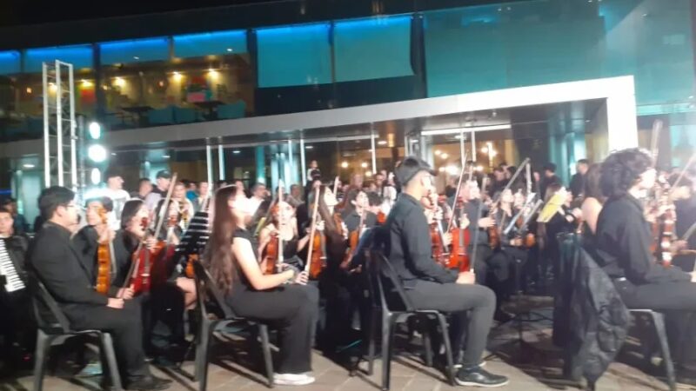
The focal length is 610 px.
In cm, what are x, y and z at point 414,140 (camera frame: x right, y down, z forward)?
(140, -116, 1277)

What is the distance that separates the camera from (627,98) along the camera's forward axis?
338 inches

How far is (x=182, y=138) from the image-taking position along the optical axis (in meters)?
12.1

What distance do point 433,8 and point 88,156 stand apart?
26.9ft

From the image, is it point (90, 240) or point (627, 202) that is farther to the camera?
point (90, 240)

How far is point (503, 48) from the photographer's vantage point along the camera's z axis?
38.7ft

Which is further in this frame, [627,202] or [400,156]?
[400,156]

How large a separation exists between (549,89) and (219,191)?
6.48 m

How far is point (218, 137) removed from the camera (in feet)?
40.0

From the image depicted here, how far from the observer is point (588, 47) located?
1127cm

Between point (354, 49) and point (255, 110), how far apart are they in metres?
2.76

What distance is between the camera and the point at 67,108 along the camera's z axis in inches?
480

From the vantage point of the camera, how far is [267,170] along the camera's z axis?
45.5ft

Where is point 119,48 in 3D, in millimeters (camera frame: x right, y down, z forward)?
(-5894, -3806, 15664)

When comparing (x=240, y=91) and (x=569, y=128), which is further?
(x=240, y=91)

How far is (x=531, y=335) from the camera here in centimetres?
558

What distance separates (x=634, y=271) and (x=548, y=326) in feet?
7.27

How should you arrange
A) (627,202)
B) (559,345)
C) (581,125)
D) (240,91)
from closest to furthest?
(627,202), (559,345), (581,125), (240,91)

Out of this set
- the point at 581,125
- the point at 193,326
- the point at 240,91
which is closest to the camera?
the point at 193,326

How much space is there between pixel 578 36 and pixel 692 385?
28.7 ft

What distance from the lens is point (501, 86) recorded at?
11633 mm

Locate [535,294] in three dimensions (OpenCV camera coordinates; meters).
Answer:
(2.34, 1.23, 7.57)

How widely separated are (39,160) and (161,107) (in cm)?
315
